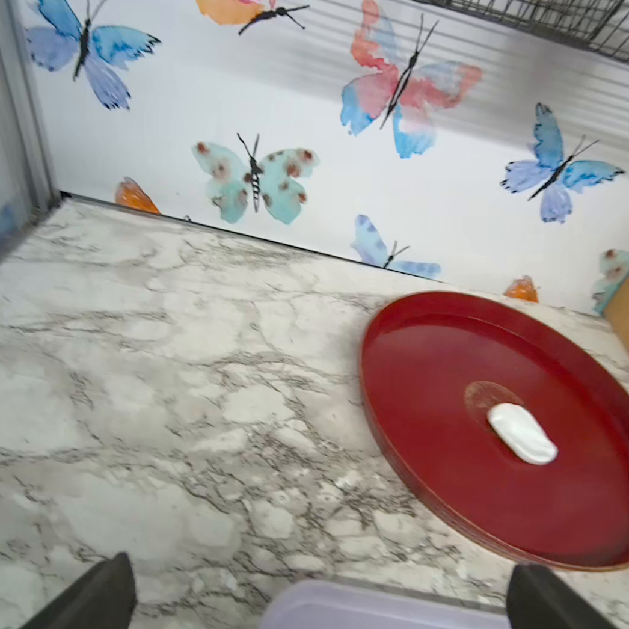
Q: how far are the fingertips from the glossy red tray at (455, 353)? Around 382 mm.
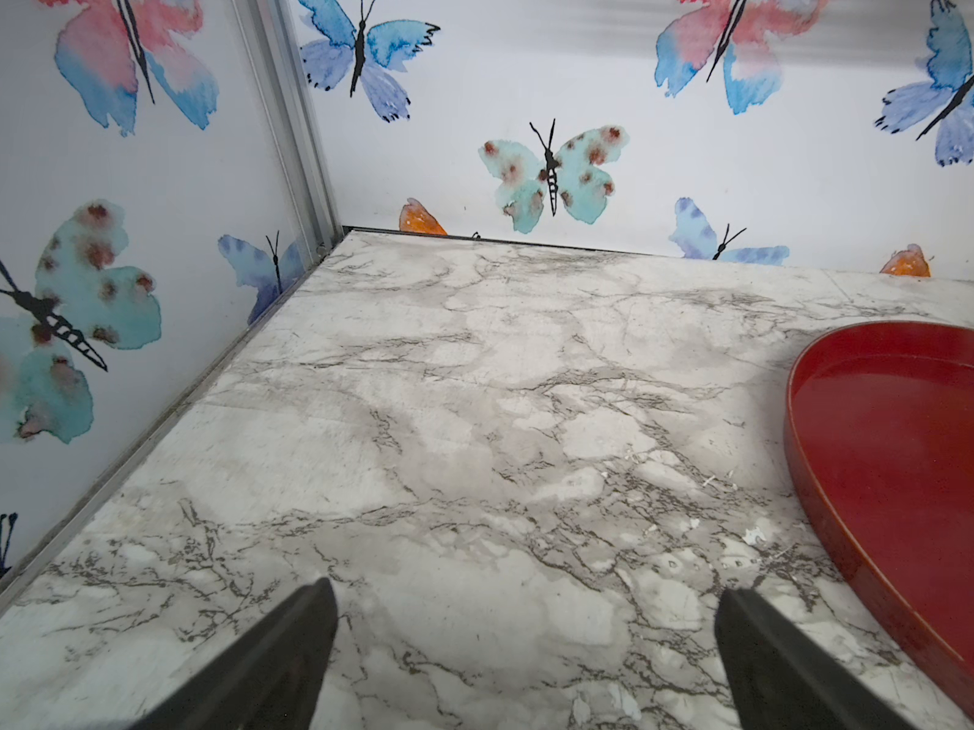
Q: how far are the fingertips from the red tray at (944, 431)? Around 326 mm.
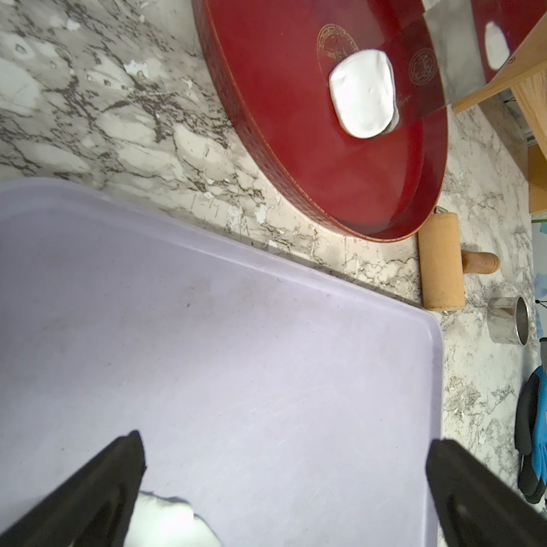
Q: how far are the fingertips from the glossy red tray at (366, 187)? Around 243 mm.
